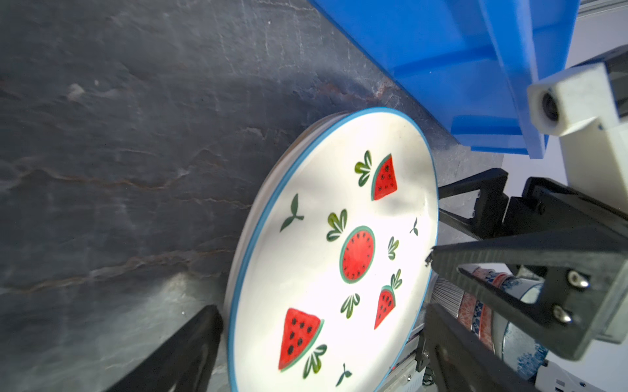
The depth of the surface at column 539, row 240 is 11.7cm.
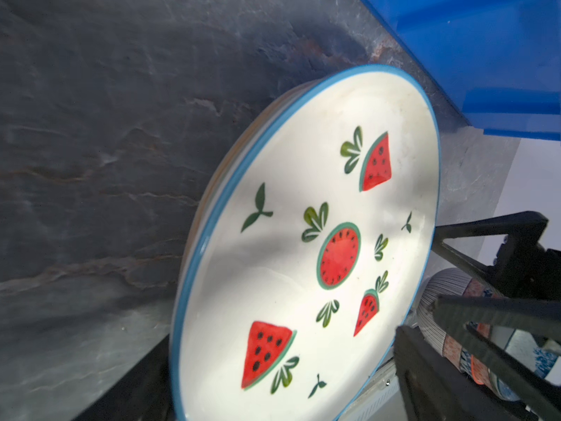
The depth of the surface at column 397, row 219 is 17.5cm.
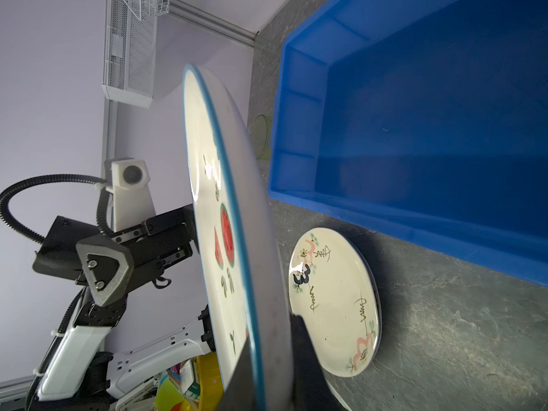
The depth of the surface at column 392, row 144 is 29.5cm.
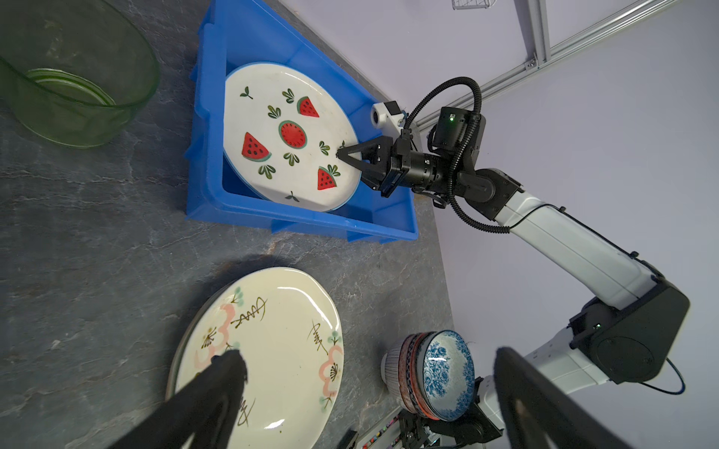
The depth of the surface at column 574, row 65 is 69.2cm.
